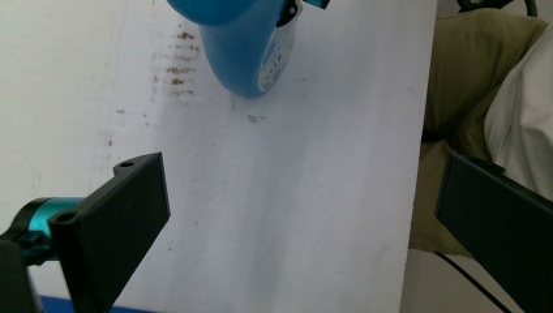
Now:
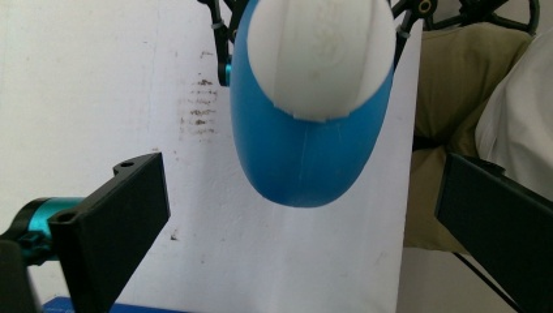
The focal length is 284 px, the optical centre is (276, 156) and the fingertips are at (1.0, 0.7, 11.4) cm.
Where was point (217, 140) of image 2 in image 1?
[196, 103]
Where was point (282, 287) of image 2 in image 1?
[265, 283]
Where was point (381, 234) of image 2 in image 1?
[385, 223]
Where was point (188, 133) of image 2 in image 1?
[162, 94]
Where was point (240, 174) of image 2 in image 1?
[222, 145]
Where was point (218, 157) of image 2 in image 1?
[196, 123]
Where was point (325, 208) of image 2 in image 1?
[320, 189]
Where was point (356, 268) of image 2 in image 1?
[354, 262]
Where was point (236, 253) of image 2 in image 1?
[212, 240]
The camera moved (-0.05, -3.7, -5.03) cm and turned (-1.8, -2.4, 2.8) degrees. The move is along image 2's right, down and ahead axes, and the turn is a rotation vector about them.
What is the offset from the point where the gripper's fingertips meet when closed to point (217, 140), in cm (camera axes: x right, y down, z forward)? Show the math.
Match in image 1: (196, 103)
Lens distortion: small
With the camera's turn undone = (196, 103) rotated by (1.8, 2.4, -2.8) degrees = (206, 98)
Shift in y = 98 - 140 = -42 px
Pixels from centre = 98 - 156 = -58 px
Depth = (focal length * move down - pixels from centre * move ahead) / shift = (284 * (-3.7) - (-58) * (-5.03)) / (-42) = (-1050.8 - 291.74) / (-42) = -1342.54 / (-42) = 32.0 cm
Right of the camera = (x - centre x) * depth / focal length = (217 - 276) * 32.0 / 284 = -6.6 cm
Down from the camera = (y - centre y) * depth / focal length = (140 - 156) * 32.0 / 284 = -1.8 cm
From the fingertips = (right, down, depth) - fingertips = (-6.6, -1.8, 32.0) - (1.0, 0.7, 11.4) = (-7.6, -2.5, 20.6) cm
Between the fingers? no
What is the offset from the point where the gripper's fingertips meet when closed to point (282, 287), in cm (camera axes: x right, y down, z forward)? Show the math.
Match in image 1: (265, 283)
Lens distortion: small
With the camera's turn undone = (265, 283) rotated by (1.8, 2.4, -2.8) degrees = (283, 272)
Shift in y = 272 - 287 = -15 px
Pixels from centre = 272 - 156 = 116 px
Depth = (focal length * move down - pixels from centre * move ahead) / shift = (284 * (-3.7) - 116 * (-5.03)) / (-15) = (-1050.8 - (-583.48)) / (-15) = -467.32 / (-15) = 31.2 cm
Right of the camera: about 0.6 cm
Down from the camera: about 14.5 cm
From the fingertips = (right, down, depth) - fingertips = (0.6, 14.5, 31.2) - (1.0, 0.7, 11.4) = (-0.4, 13.8, 19.8) cm
Between the fingers? no
